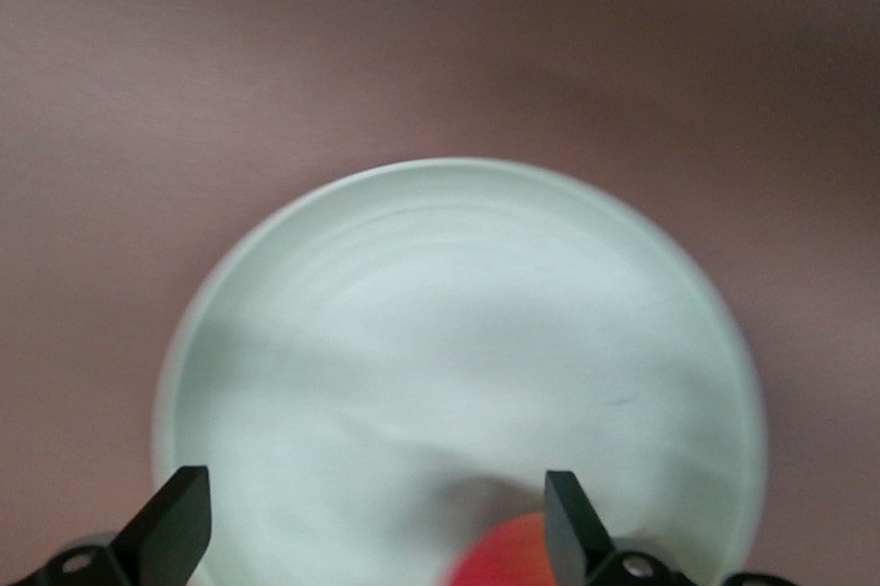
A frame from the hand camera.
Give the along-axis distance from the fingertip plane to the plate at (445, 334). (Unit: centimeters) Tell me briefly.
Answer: Around 7.5 cm forward.
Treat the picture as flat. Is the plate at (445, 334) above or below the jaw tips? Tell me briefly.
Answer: The plate at (445, 334) appears above the jaw tips in the picture.
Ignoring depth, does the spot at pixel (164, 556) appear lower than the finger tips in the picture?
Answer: Yes.
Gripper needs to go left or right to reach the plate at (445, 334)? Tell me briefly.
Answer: Right.
